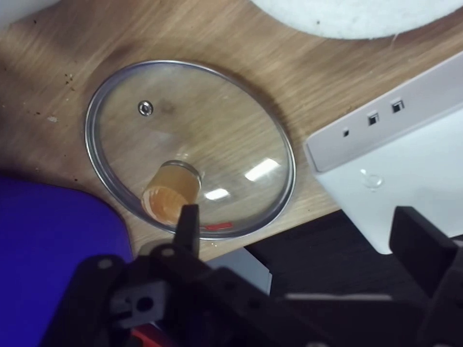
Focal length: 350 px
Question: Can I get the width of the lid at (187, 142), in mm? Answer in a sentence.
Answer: For the lid at (187, 142), the width is 111 millimetres.

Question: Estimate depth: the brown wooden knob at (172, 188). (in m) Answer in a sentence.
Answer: The depth of the brown wooden knob at (172, 188) is 0.233 metres.

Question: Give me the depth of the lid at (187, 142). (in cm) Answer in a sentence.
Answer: The lid at (187, 142) sits 27.2 centimetres from the camera.

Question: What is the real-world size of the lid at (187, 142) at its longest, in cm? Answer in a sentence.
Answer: In real life, the lid at (187, 142) is about 16.6 centimetres long.

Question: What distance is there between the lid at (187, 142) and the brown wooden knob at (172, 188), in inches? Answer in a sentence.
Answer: Going straight from the lid at (187, 142) to the brown wooden knob at (172, 188) covers 2.1 inches.

